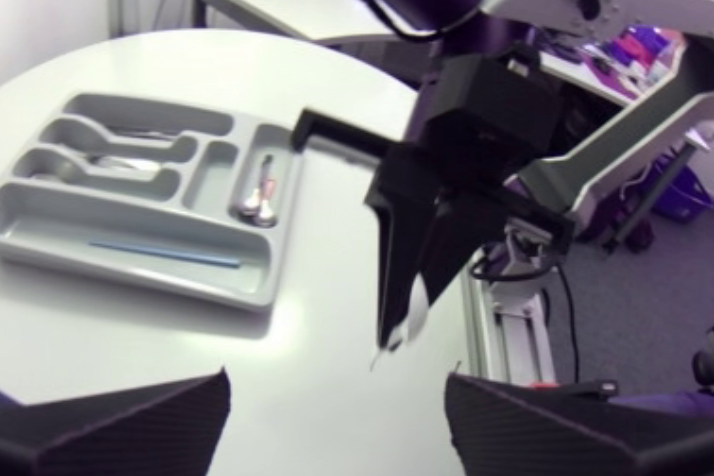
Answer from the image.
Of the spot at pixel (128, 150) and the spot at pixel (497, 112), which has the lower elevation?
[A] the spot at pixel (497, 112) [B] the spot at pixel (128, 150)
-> [B] the spot at pixel (128, 150)
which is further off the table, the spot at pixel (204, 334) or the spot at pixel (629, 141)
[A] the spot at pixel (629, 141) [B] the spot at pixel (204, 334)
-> [A] the spot at pixel (629, 141)
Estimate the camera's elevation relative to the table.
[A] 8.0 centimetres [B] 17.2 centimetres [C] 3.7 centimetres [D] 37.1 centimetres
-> [D] 37.1 centimetres
